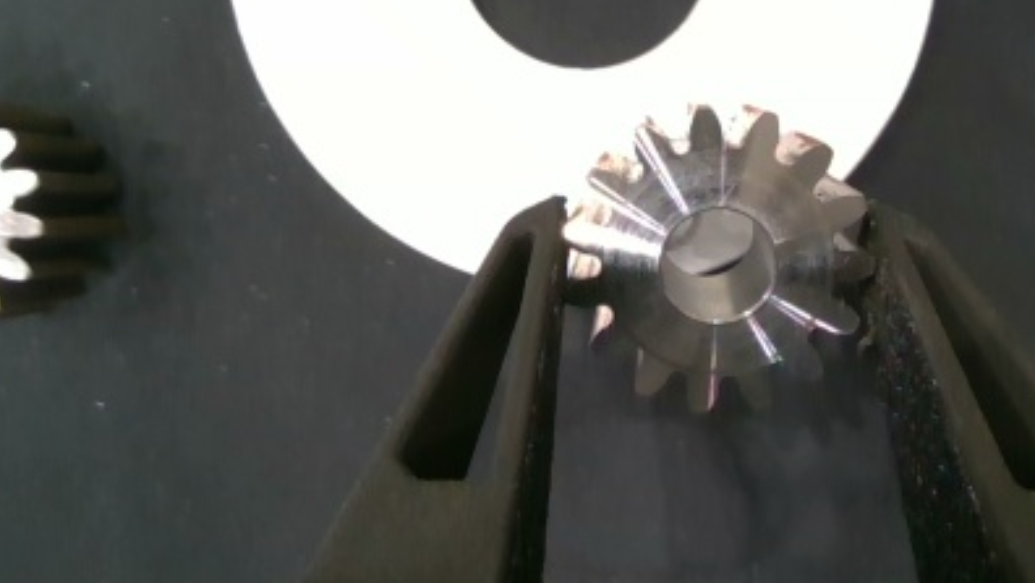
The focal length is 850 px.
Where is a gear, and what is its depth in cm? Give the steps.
Location: (712, 257)
Opposite edges: (602, 328), (838, 183)
Apparent size = √((838 - 602)² + (328 - 183)²) = 277 px
True size ≈ 3.7 cm
Depth = focal length × true size / apparent size = 850 × 3.7 / 277 = 11.4 cm
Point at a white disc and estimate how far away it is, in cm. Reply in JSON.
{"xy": [450, 129], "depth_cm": 16.5}
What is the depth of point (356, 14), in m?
0.163
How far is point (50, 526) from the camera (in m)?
0.176
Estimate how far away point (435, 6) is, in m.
0.163
